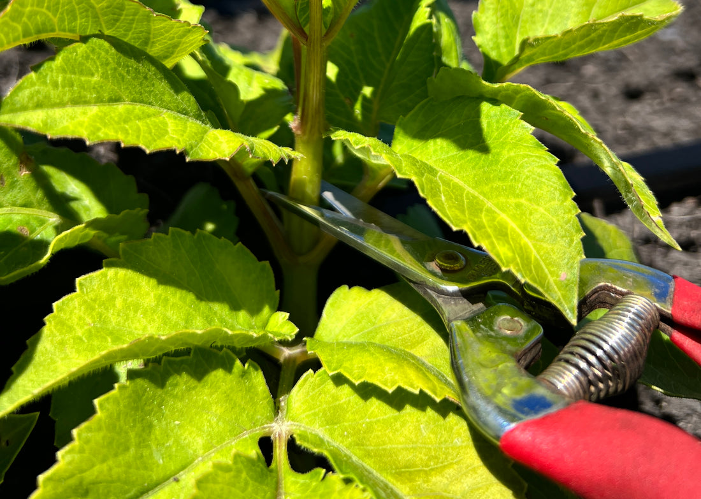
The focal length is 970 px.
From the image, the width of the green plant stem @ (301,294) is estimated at 1.1 cm.
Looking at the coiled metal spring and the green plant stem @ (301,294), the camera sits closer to the coiled metal spring.
